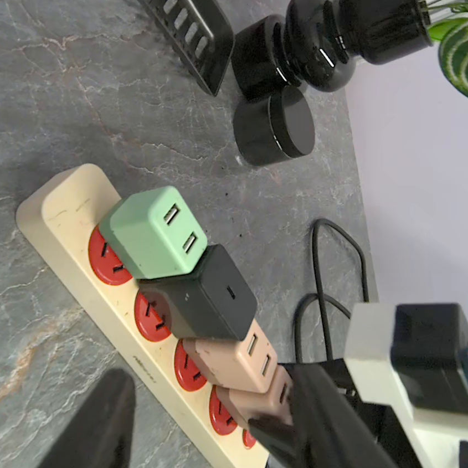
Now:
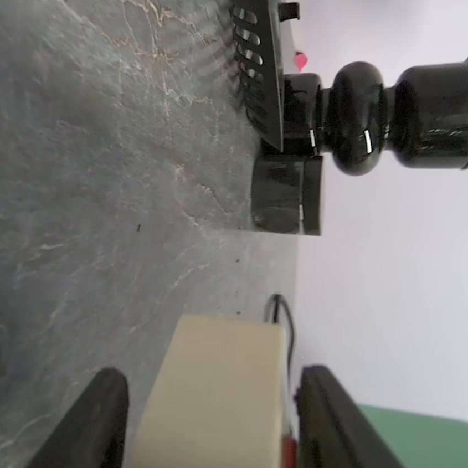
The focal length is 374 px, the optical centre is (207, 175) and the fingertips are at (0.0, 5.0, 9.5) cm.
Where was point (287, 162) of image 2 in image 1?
[264, 100]
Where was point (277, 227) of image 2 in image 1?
[265, 158]
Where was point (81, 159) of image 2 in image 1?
[11, 149]
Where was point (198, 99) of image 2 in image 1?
[126, 84]
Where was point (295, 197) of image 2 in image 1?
[268, 127]
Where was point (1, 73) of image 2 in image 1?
out of view
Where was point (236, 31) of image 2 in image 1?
[165, 17]
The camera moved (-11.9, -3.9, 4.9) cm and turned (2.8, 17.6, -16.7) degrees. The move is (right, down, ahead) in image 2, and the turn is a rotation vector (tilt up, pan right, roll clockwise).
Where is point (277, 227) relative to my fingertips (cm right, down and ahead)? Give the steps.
In image 1: (265, 158)
Lens distortion: small
With the camera's turn undone = (265, 158) rotated by (-2.8, -17.6, 16.7) degrees = (151, 177)
Disparity in x = 151 − 277 = -126 px
Pixels from centre = 151 − 207 = -56 px
Depth = (focal length × move right − pixels from centre × move ahead) / disparity = (374 × (-11.9) − (-56) × 4.9) / (-126) = (-4450.6 − (-274.4)) / (-126) = -4176.2 / (-126) = 33.1 cm
Right of the camera ≈ 6.2 cm
Down from the camera ≈ 4.3 cm
Offset = (right, down, depth) − fingertips = (6.2, 4.3, 33.1) − (0.0, 5.0, 9.5) = (6.2, -0.7, 23.6) cm
Between the fingers? no
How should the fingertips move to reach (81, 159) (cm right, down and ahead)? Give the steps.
In image 1: (11, 149)
Lens distortion: small
With the camera's turn undone = (11, 149) rotated by (-2.8, -17.6, 16.7) degrees = (-147, 75)
Disparity in x = -147 − 81 = -228 px
Pixels from centre = -147 − 207 = -354 px
Depth = (focal length × move right − pixels from centre × move ahead) / disparity = (374 × (-11.9) − (-354) × 4.9) / (-228) = (-4450.6 − (-1734.6)) / (-228) = -2716 / (-228) = 11.9 cm
Right of the camera = (x − centre x) × depth / focal length = (81 − 207) × 11.9 / 374 = -4.0 cm
Down from the camera = (y − centre y) × depth / focal length = (159 − 175) × 11.9 / 374 = -0.5 cm
Offset = (right, down, depth) − fingertips = (-4.0, -0.5, 11.9) − (0.0, 5.0, 9.5) = (-4.0, -5.5, 2.4) cm
Between the fingers? no
